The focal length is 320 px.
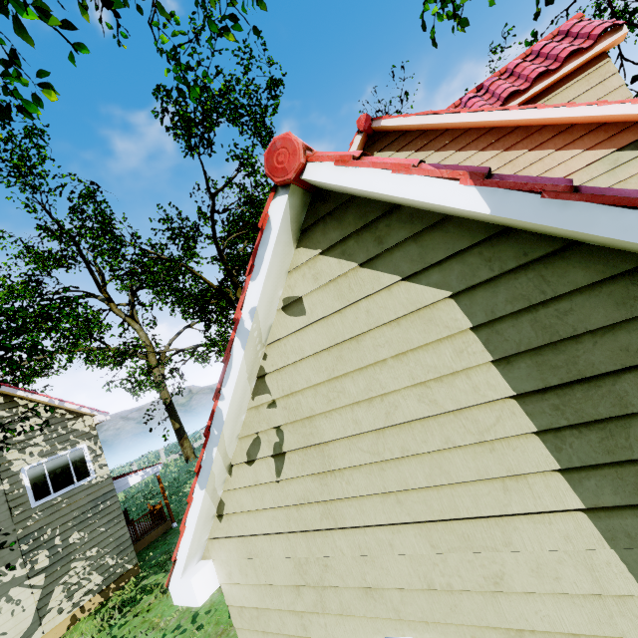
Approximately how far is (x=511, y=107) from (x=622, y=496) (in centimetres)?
645

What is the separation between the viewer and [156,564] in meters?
12.7

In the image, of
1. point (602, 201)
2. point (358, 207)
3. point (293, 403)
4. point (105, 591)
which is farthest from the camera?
point (105, 591)

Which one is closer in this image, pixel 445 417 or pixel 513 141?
pixel 445 417

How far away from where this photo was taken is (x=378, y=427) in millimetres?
2545

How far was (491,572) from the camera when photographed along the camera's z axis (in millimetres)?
2219

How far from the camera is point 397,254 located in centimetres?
235

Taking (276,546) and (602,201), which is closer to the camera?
(602,201)

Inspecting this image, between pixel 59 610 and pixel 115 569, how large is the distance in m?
1.75

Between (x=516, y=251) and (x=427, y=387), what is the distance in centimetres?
108

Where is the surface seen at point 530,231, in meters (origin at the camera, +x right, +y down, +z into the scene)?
(1.29, -0.53, 1.94)

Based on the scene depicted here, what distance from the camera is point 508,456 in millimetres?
2115

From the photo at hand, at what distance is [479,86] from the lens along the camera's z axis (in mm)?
7348

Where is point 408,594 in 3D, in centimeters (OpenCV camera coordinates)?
(71, 220, 255)

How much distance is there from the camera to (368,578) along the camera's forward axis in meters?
2.71

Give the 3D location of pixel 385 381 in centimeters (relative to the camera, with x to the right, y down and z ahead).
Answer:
(52, 49, 248)

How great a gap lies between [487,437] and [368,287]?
1.33m

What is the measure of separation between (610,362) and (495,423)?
0.73 m

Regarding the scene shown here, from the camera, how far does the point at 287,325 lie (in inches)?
114

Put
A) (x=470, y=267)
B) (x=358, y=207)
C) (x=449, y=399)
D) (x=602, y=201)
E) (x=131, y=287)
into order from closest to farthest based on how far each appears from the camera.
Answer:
(x=602, y=201) → (x=470, y=267) → (x=449, y=399) → (x=358, y=207) → (x=131, y=287)

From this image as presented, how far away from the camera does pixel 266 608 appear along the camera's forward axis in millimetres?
3367

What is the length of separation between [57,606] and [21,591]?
4.13 feet

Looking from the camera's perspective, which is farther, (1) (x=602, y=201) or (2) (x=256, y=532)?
(2) (x=256, y=532)
